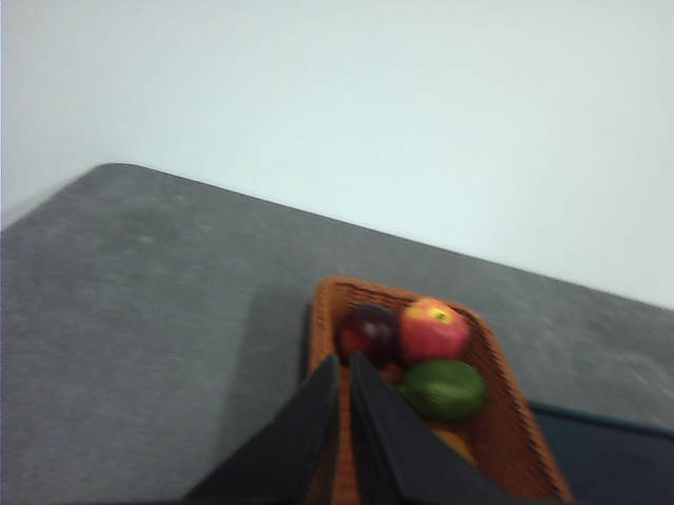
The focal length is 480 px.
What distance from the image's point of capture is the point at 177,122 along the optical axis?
2.366ft

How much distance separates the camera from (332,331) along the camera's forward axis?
483mm

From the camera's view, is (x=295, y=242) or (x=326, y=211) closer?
(x=295, y=242)

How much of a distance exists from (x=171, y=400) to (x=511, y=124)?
0.619 m

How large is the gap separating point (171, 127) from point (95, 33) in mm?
153

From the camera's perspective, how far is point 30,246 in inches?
19.87

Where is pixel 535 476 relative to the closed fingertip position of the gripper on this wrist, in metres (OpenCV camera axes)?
(0.144, 0.140, 0.243)

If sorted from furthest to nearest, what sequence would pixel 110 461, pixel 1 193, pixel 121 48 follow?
1. pixel 1 193
2. pixel 121 48
3. pixel 110 461

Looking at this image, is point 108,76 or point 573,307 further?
point 573,307

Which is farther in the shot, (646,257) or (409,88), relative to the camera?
(646,257)

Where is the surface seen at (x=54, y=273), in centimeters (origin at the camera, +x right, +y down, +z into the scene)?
(-29.1, 2.0, 48.2)

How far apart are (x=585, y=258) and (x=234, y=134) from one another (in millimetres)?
644

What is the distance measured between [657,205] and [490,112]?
352mm

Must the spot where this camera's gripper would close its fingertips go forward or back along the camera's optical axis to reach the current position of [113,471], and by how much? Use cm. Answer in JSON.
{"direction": "forward", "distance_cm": 20.3}

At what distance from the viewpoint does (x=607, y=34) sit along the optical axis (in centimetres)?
68.2

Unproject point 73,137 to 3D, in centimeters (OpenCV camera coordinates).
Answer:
(-40.7, -17.5, 72.0)

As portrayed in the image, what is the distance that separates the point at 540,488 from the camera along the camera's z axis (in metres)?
0.357

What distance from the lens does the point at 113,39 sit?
0.661 m

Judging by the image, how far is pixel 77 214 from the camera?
0.587 meters

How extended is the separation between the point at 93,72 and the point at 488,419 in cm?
67.9

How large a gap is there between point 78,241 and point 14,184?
0.307m

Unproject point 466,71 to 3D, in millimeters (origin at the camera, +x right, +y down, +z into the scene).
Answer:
(176, -266, 699)

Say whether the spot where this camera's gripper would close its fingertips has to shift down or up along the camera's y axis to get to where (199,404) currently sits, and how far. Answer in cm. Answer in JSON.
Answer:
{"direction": "down", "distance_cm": 9.5}

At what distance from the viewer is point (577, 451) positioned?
1.581 feet

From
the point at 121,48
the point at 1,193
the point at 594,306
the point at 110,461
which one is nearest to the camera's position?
the point at 110,461

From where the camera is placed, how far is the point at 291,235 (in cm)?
71.3

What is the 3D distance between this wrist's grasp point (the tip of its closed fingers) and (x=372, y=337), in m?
0.330
